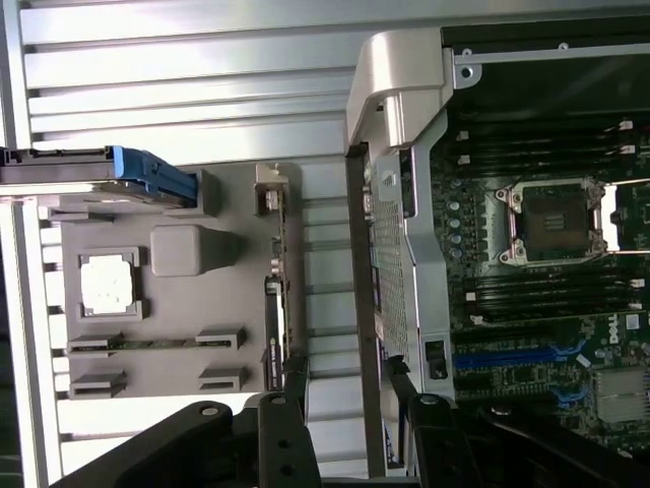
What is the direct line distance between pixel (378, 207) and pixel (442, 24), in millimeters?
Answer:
203 millimeters
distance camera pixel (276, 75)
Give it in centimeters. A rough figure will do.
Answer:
37 centimeters
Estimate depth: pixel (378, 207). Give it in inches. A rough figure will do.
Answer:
12 inches
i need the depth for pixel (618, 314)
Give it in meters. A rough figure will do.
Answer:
0.36 meters
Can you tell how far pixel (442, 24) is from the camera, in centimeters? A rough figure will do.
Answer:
37 centimeters
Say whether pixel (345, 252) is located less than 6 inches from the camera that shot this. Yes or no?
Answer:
no
